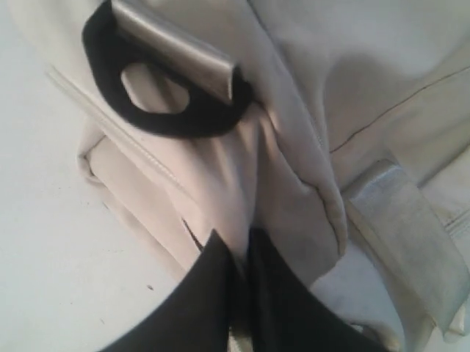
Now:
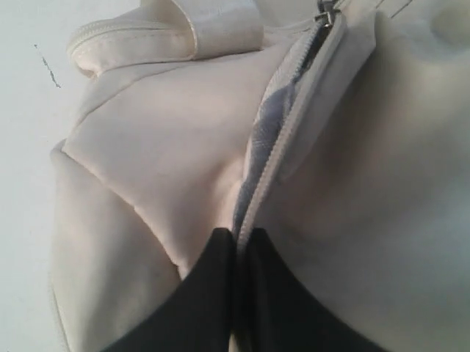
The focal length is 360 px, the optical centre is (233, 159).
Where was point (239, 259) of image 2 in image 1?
on the gripper
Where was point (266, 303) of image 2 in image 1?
on the gripper
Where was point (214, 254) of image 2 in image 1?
on the gripper
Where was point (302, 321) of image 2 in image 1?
on the gripper
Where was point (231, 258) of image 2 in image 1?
on the gripper
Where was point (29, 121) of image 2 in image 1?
out of view
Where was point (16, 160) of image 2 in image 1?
out of view
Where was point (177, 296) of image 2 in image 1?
on the gripper
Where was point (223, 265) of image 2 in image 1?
on the gripper
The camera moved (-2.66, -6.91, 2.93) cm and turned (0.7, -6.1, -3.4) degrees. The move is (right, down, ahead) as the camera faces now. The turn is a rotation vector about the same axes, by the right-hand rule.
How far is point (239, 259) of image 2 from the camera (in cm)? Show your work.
Same point in image 1: it moves with the camera, so can't triangulate
Depth by eye ≈ 10.3 cm
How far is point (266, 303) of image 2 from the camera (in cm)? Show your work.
Same point in image 1: it moves with the camera, so can't triangulate
Depth by eye ≈ 7.5 cm
